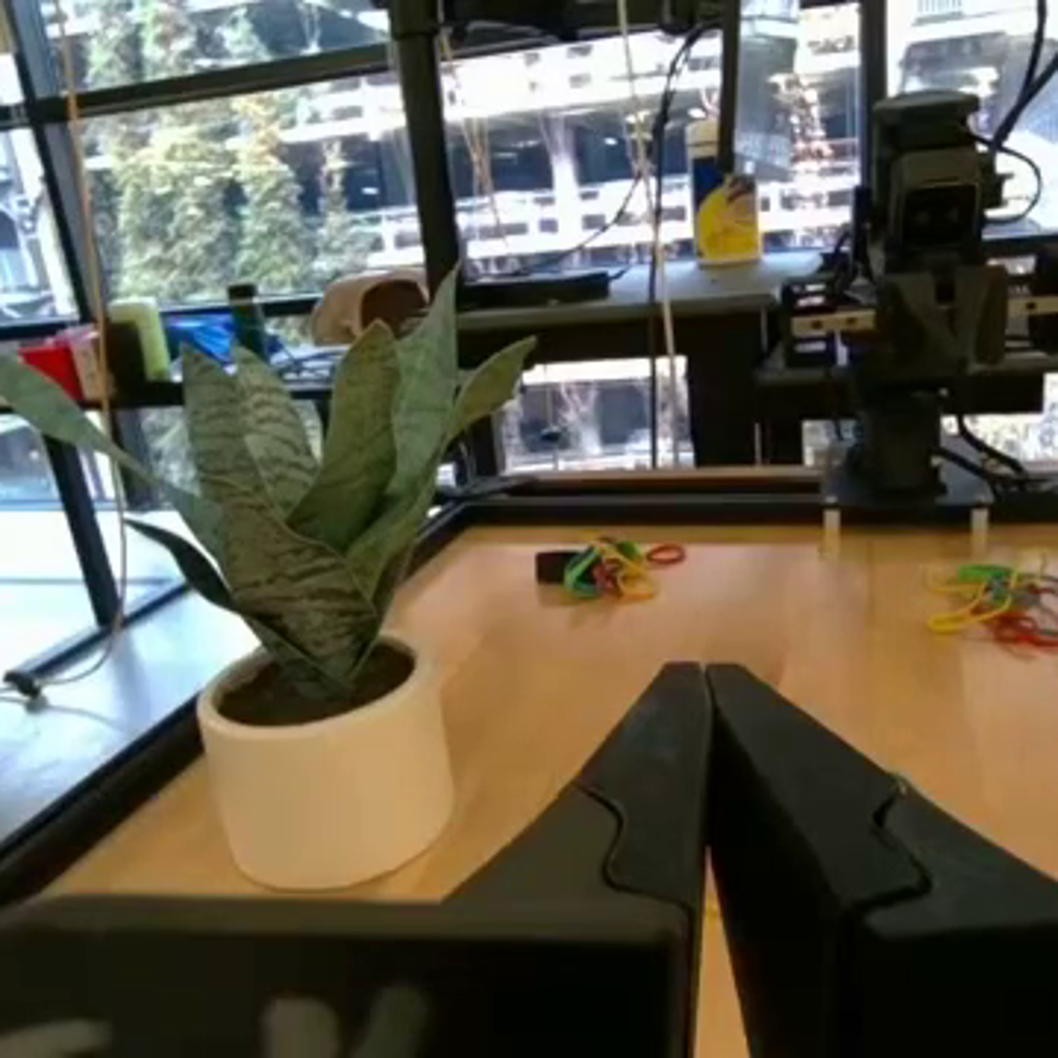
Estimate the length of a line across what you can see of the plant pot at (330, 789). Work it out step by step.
Real span ≈ 9.4 cm
Edges: (214, 783), (446, 746)
Span in the image = √((446 − 214)² + (783 − 746)²) = 235 px
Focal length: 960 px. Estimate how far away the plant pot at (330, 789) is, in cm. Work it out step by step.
Depth = focal length × real span / span in the image = 960 × 9.4 / 235 = 38.4 cm
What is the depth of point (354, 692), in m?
0.407
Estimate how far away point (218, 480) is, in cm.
38.9
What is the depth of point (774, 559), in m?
0.682
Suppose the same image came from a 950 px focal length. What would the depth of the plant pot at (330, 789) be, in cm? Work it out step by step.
Depth = focal length × real span / span in the image = 950 × 9.4 / 235 = 38.0 cm
